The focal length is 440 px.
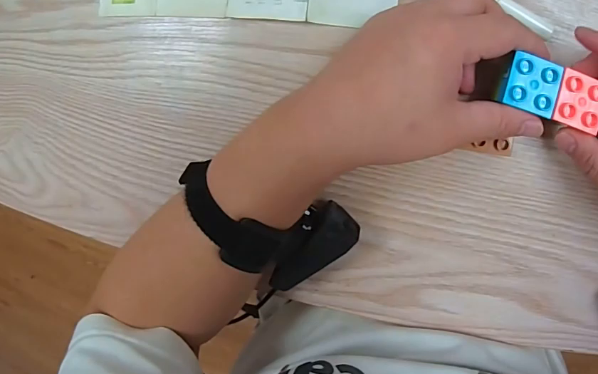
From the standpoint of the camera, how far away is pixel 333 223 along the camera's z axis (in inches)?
10.69

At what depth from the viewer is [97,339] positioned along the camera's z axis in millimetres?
260

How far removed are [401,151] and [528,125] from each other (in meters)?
0.08

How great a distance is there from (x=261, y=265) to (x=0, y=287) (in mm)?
1783

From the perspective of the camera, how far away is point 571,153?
0.751ft

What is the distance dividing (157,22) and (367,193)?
201mm

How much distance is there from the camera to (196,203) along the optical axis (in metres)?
0.25

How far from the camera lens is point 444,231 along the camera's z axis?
296 mm

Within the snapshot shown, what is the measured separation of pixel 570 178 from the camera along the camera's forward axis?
0.870 ft

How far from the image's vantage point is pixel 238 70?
11.87 inches

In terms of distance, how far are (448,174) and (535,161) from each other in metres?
0.06

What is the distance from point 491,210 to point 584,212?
0.07 metres

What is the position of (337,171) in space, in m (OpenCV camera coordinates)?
(0.019, -0.008, 0.224)

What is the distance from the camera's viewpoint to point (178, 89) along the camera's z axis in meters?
0.31

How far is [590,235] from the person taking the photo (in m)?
0.27

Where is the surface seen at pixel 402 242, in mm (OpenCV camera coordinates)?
(74, 40, 305)

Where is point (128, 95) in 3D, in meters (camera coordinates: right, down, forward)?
(-0.135, -0.072, 0.325)
